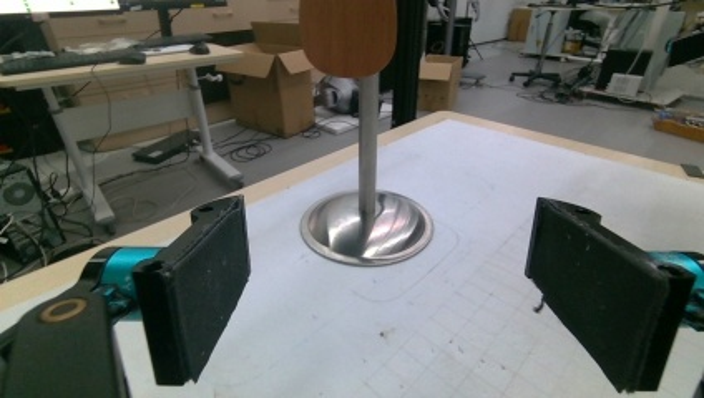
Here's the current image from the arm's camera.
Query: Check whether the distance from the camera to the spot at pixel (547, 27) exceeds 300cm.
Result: Yes.
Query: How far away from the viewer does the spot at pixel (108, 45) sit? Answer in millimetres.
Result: 1477
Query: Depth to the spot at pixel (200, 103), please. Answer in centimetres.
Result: 187.3
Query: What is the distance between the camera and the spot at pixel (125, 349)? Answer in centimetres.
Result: 27.0
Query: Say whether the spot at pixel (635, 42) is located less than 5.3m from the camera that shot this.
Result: Yes.
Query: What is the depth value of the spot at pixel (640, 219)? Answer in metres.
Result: 0.416
